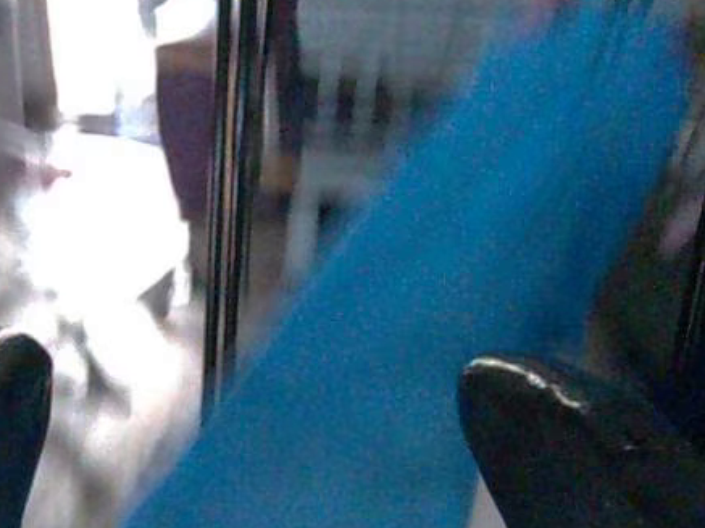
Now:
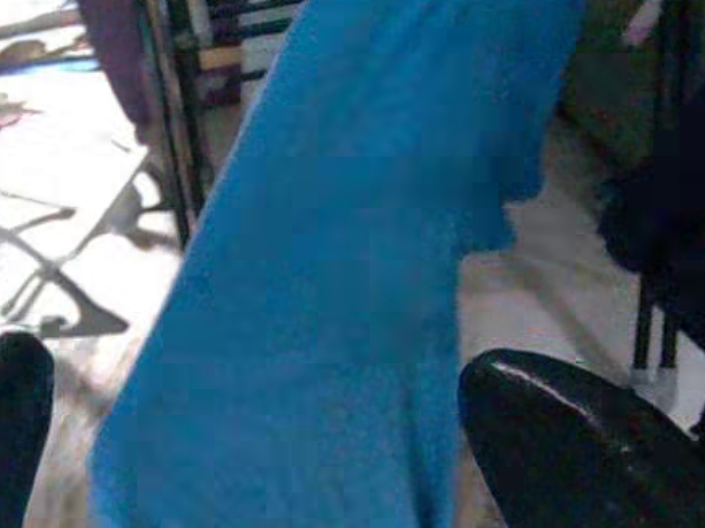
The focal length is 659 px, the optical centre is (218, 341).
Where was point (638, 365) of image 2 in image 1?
out of view
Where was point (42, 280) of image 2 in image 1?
[61, 335]
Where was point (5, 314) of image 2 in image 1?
hidden
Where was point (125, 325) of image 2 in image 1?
[127, 409]
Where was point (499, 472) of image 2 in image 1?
on the gripper
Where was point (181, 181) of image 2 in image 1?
[220, 278]
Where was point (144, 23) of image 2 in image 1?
[219, 130]
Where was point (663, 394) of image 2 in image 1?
out of view
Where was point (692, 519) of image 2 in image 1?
on the gripper
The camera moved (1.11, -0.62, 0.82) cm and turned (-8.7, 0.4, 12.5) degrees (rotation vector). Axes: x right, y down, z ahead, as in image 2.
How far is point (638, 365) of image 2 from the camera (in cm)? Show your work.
Match in image 1: out of view, so can't triangulate
Depth: about 88.5 cm
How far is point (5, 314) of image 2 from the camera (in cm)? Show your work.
Match in image 1: hidden, so can't triangulate
Depth: about 126.3 cm
